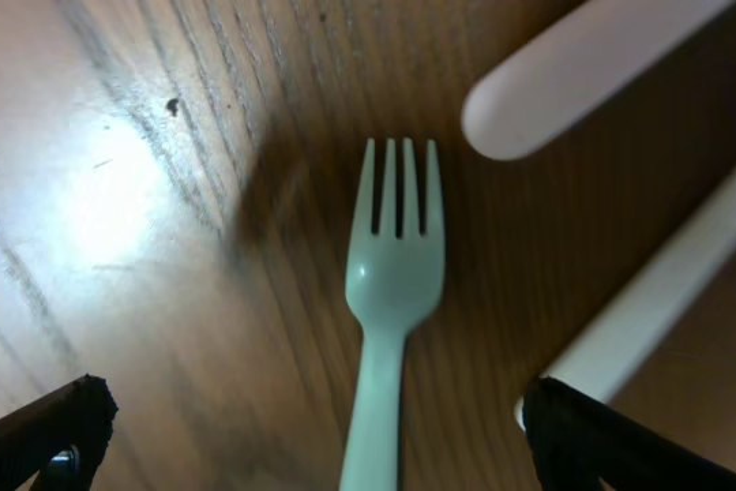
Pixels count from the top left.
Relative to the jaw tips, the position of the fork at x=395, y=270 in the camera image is higher.
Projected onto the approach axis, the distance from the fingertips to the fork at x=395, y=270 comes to 30 millimetres.
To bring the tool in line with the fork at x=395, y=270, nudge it right.
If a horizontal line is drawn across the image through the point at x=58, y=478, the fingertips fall above it.
